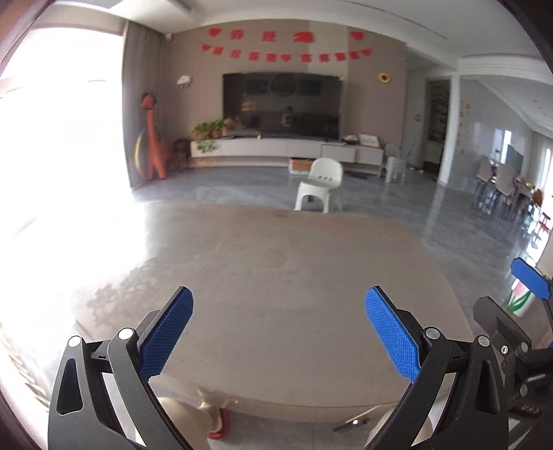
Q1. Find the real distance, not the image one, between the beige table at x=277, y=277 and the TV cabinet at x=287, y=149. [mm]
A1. 2405

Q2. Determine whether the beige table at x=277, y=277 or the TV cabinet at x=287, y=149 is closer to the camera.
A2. beige table

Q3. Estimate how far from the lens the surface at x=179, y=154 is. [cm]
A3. 269.4

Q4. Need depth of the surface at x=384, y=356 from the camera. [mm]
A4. 301

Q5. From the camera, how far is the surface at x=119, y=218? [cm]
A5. 71.5

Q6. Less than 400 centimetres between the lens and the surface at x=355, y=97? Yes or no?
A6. yes

